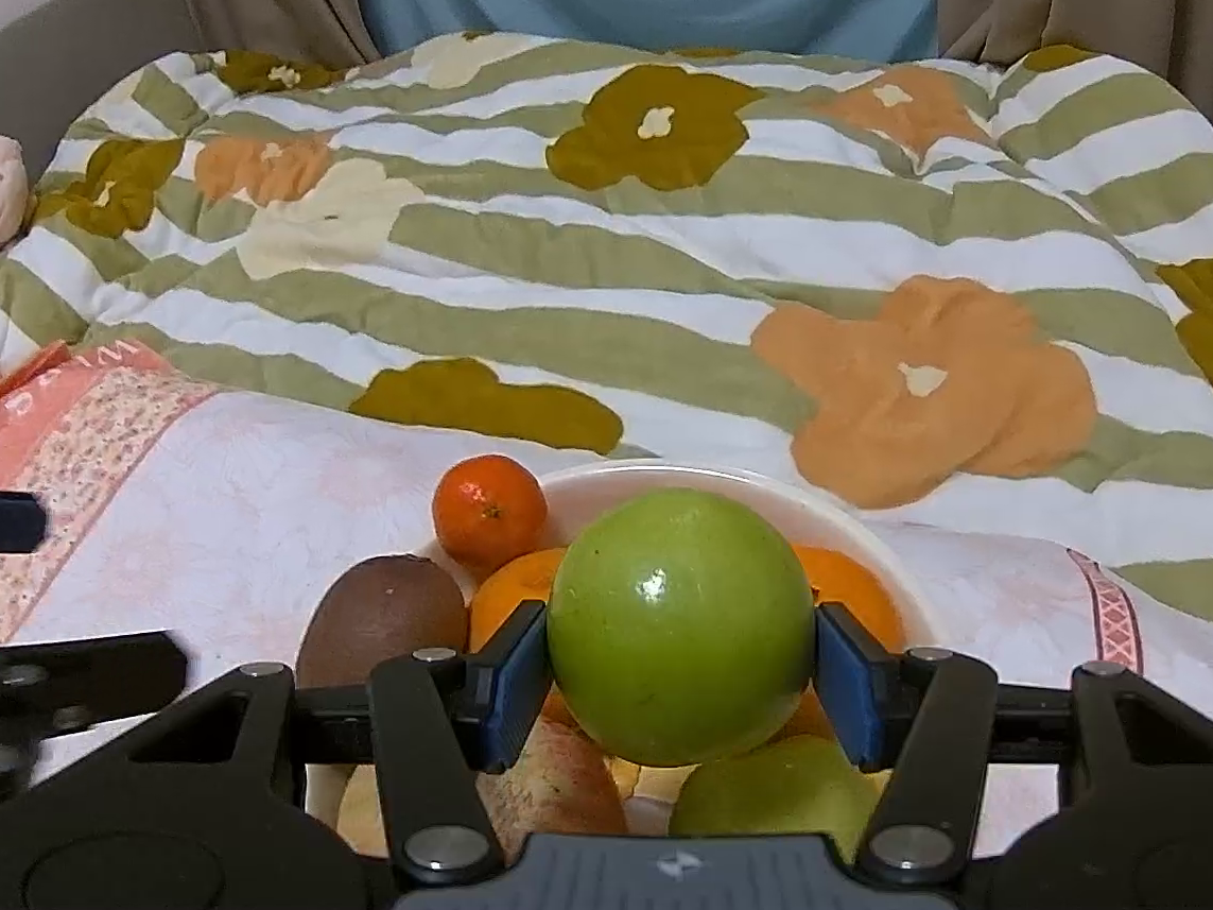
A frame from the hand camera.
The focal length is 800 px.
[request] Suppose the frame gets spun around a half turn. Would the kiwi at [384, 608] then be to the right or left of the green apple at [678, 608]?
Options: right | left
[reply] right
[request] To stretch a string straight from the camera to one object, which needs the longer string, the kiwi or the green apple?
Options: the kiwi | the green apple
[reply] the kiwi
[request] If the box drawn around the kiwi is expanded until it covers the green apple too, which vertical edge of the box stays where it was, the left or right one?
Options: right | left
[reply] left
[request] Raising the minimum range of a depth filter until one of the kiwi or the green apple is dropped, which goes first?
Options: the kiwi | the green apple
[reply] the green apple
